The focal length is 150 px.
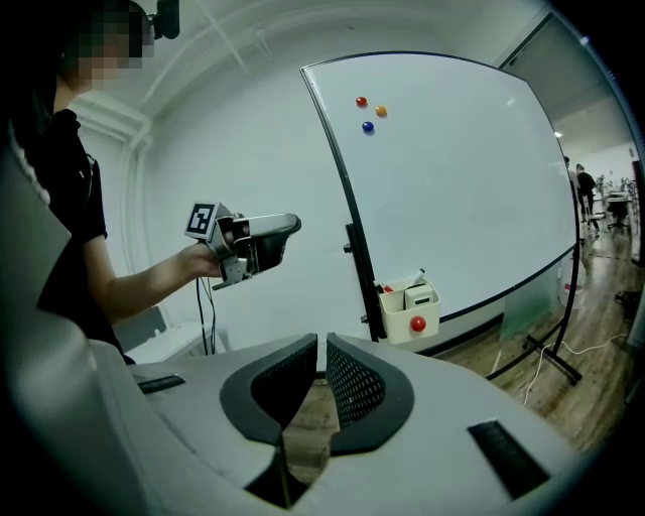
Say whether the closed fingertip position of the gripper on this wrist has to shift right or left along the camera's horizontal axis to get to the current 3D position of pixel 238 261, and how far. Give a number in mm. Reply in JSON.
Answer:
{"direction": "left", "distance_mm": 132}

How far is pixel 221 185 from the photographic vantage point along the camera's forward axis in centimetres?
102.3

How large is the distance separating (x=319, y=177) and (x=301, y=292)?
0.778m

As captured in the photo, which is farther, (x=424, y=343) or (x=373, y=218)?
(x=424, y=343)

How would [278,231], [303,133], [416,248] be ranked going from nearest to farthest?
[278,231] → [416,248] → [303,133]

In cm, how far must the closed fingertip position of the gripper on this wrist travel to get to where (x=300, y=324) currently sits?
104.8

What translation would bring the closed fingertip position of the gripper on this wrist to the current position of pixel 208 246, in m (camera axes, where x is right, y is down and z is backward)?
(-0.184, -0.069, -0.110)

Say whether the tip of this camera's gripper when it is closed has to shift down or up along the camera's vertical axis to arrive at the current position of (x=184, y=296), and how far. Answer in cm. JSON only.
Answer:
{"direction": "down", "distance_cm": 30.6}

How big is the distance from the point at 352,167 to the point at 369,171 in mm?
41

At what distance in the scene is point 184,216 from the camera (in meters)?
1.112

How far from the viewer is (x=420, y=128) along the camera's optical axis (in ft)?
0.924

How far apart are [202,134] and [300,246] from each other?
150.8 cm

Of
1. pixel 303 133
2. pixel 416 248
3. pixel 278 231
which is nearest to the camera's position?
pixel 278 231

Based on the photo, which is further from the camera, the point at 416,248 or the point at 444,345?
the point at 444,345

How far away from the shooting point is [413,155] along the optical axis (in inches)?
11.78

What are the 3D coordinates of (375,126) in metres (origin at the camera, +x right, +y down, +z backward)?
(0.128, -0.323, -0.300)

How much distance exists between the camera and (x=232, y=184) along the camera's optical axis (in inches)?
39.75

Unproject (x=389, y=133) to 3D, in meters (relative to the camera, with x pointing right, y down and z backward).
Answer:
(0.162, -0.303, -0.298)

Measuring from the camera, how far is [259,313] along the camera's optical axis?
3.504ft

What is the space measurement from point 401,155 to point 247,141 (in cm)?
121.1

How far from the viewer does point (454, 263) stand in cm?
32.0

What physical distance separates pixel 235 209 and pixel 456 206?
1.256 metres

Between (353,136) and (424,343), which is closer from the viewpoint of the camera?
(353,136)

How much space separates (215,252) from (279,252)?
11.4 centimetres

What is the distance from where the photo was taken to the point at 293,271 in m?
1.017

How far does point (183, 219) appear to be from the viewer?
1117mm

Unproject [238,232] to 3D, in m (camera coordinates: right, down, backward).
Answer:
(-0.143, -0.040, -0.234)
